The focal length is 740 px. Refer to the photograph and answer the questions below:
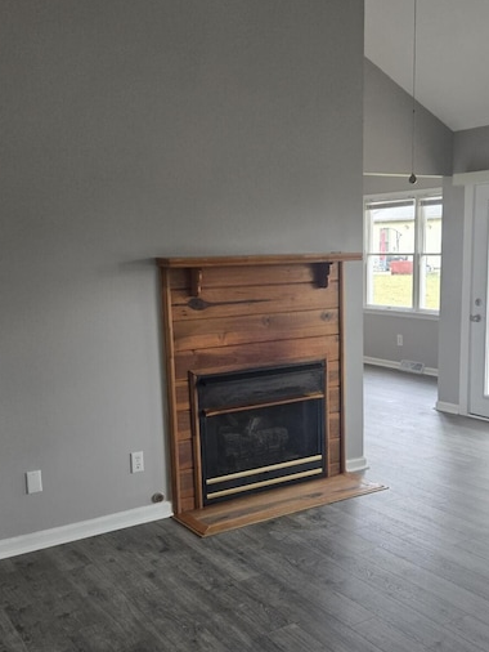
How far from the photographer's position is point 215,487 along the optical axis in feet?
14.0

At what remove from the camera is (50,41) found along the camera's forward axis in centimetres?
368

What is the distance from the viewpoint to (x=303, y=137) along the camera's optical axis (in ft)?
14.6

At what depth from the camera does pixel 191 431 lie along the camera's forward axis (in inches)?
165

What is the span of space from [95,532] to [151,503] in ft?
1.15

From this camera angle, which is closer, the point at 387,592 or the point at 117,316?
the point at 387,592

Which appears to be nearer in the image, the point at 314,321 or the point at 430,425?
the point at 314,321

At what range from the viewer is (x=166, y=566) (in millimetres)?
3526

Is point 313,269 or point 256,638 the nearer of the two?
point 256,638

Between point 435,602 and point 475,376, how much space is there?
11.3ft

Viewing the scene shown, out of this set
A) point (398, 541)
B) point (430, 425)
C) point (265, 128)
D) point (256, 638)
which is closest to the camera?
point (256, 638)

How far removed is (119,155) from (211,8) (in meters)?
0.98

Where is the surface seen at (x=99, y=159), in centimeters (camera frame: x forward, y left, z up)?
(383, 72, 83)

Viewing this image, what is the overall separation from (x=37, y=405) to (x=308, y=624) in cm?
174

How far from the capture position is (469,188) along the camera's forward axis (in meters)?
6.12

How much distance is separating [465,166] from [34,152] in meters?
3.82

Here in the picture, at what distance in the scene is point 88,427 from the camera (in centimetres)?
390

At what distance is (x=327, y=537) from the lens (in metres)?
3.77

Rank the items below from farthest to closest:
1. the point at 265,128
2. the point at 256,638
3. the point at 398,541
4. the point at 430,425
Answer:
the point at 430,425
the point at 265,128
the point at 398,541
the point at 256,638

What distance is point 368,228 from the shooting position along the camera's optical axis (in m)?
9.13

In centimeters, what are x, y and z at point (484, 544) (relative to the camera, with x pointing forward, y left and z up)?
(361, -122, -111)

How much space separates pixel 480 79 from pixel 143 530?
157 inches

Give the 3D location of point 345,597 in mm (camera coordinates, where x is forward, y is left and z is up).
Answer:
(3104, -438, -1176)
